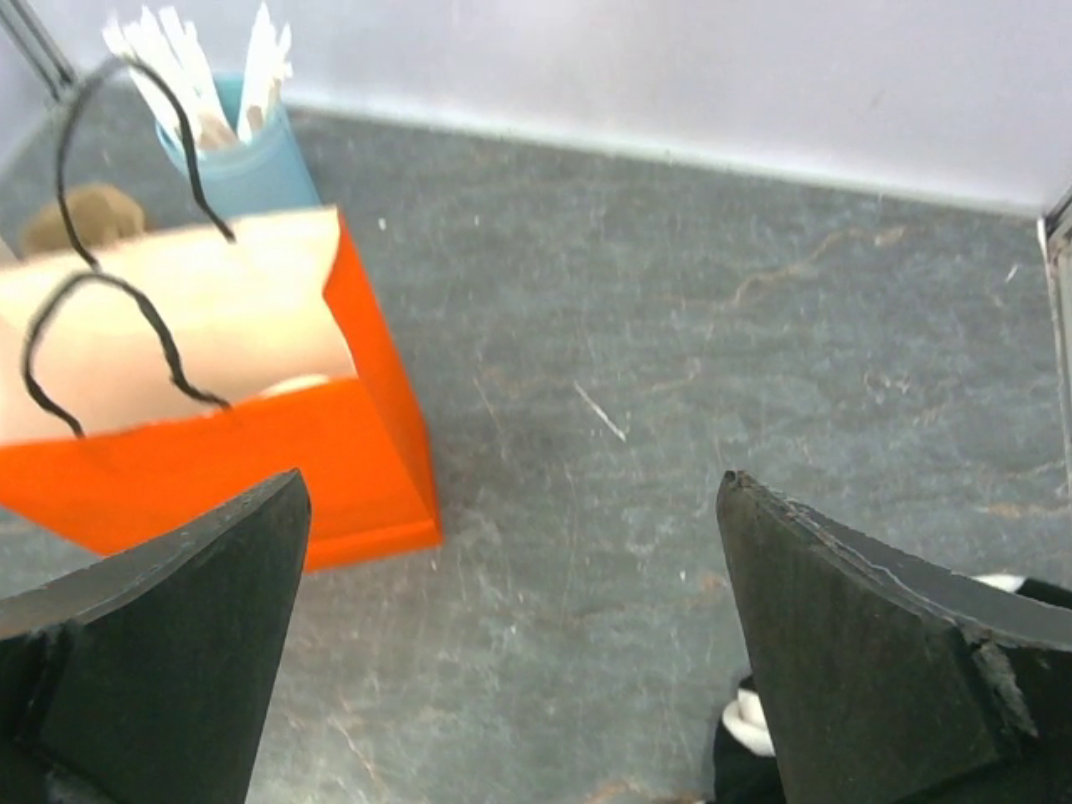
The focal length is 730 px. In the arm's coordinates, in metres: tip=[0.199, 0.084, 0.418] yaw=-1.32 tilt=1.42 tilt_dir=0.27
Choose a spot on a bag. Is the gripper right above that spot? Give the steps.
Bag: pixel (121, 468)
Spot straight below the gripper: (563, 728)
Gap right in the picture ≈ -0.211 m
Gap up in the picture ≈ 0.093 m
Picture right, in the arm's axes = (cos(yaw), sin(yaw)) = (cos(-1.32), sin(-1.32)) = (0.248, -0.969)
Picture up, in the arm's axes = (-sin(yaw), cos(yaw)) = (0.969, 0.248)
Move = gap right × picture right + gap up × picture up = -0.211 × (0.248, -0.969) + 0.093 × (0.969, 0.248) = (0.038, 0.228) m
Goal = tip + move = (0.199, 0.084) + (0.038, 0.228) = (0.237, 0.312) m
Distance to move = √(0.038² + 0.228²) = 0.231 m
Lined up (within 0.02 m)? 0.231 ≥ 0.02, so no
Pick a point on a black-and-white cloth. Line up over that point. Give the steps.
Black-and-white cloth: pixel (746, 766)
Spot straight below the gripper: (563, 728)
Gap right in the picture ≈ 0.108 m
Gap up in the picture ≈ -0.029 m
Picture right, in the arm's axes = (cos(yaw), sin(yaw)) = (cos(-1.32), sin(-1.32)) = (0.248, -0.969)
Picture up, in the arm's axes = (-sin(yaw), cos(yaw)) = (0.969, 0.248)
Move = gap right × picture right + gap up × picture up = 0.108 × (0.248, -0.969) + (-0.029) × (0.969, 0.248) = (-0.001, -0.112) m
Goal = tip + move = (0.199, 0.084) + (-0.001, -0.112) = (0.198, -0.028) m
Distance to move = √((-0.001)² + (-0.112)²) = 0.112 m
Lined up to begin with (within 0.02 m)? 0.112 ≥ 0.02, so no
